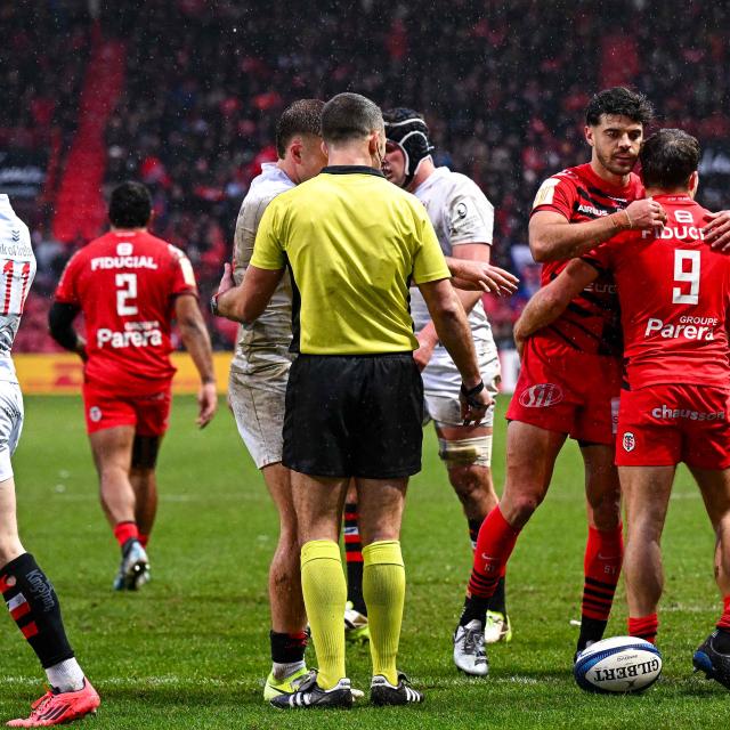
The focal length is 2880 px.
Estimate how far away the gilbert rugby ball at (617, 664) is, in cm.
1071.9
